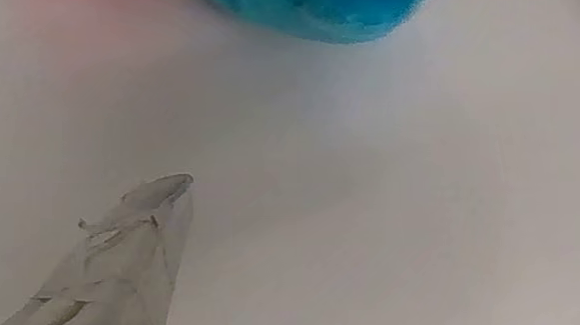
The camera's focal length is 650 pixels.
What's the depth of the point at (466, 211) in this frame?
Approximately 241 mm.
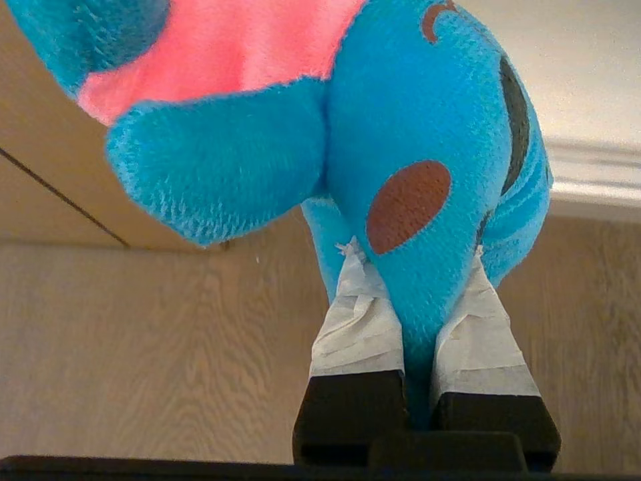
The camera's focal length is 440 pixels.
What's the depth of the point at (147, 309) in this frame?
Approximately 722 mm.
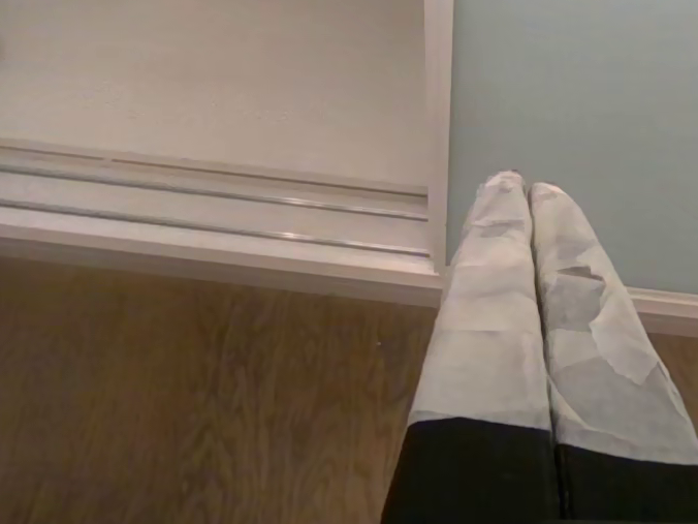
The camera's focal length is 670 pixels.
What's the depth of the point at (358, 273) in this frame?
Approximately 719 mm.
